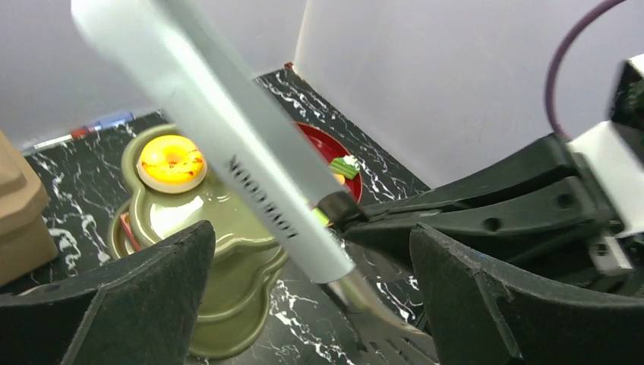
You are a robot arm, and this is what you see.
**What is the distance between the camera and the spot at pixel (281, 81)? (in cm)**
approx. 95 cm

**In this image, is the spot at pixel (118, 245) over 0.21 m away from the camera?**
yes

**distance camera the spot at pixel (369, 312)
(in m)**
approx. 0.16 m

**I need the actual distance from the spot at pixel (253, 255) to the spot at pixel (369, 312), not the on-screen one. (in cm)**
approx. 31 cm

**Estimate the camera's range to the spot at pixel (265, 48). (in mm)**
approx. 899 mm

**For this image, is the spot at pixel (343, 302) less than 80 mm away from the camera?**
no

